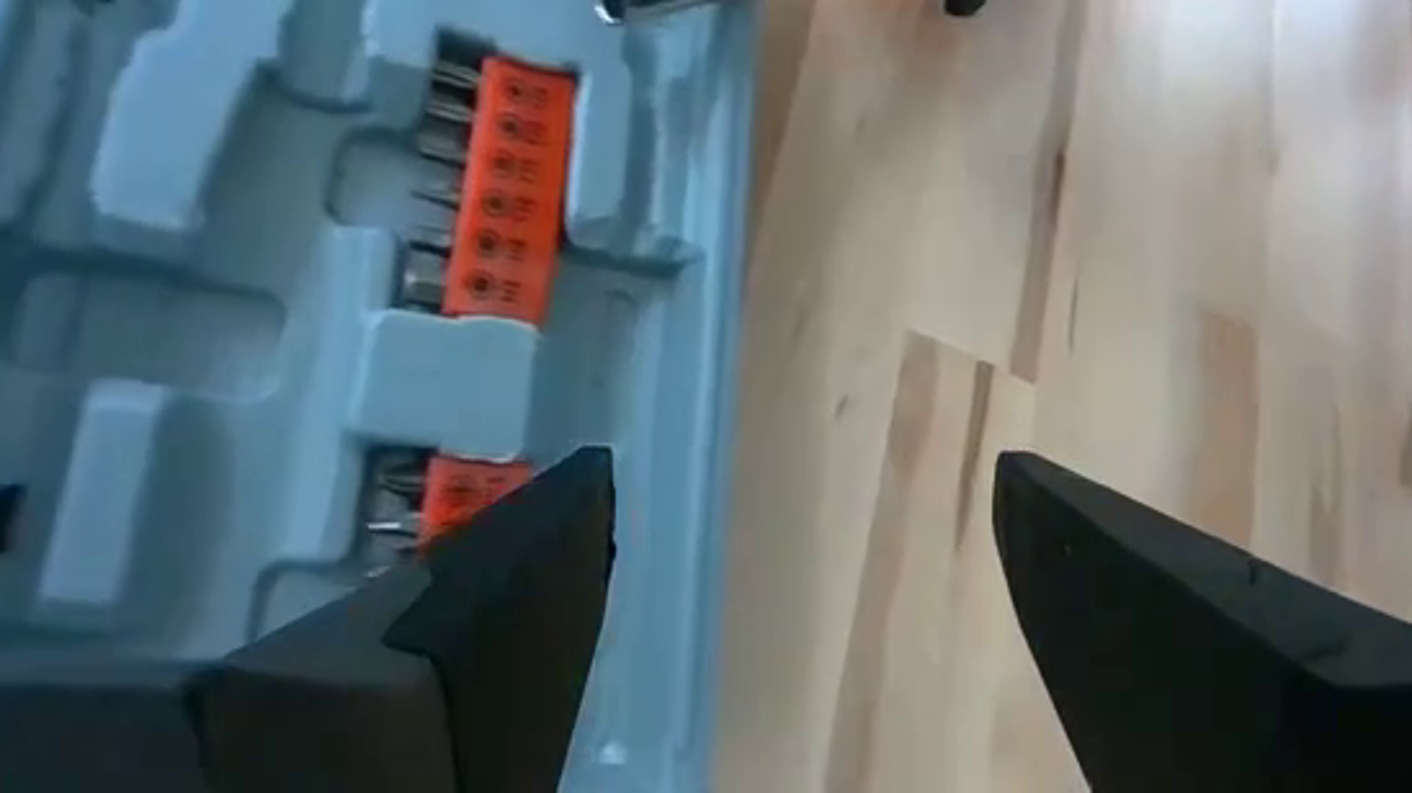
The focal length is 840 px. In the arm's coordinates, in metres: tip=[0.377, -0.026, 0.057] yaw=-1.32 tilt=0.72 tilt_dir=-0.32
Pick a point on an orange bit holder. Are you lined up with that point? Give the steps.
Orange bit holder: at (506, 150)
Spot straight below the gripper: (641, 501)
Error right in the image: about -0.033 m
Error up in the image: about 0.063 m
Image right, in the arm's axes = (cos(yaw), sin(yaw)) = (cos(-1.32), sin(-1.32)) = (0.248, -0.969)
Image up, in the arm's axes = (-sin(yaw), cos(yaw)) = (0.969, 0.248)
Move = error right * image right + error up * image up = -0.033 * (0.248, -0.969) + 0.063 * (0.969, 0.248) = (0.053, 0.048) m
Goal = tip + move = (0.377, -0.026) + (0.053, 0.048) = (0.430, 0.022) m
Length of the move = sqrt(0.053^2 + 0.048^2) = 0.072 m
Lined up (within 0.02 m)? 0.072 >= 0.02, so no
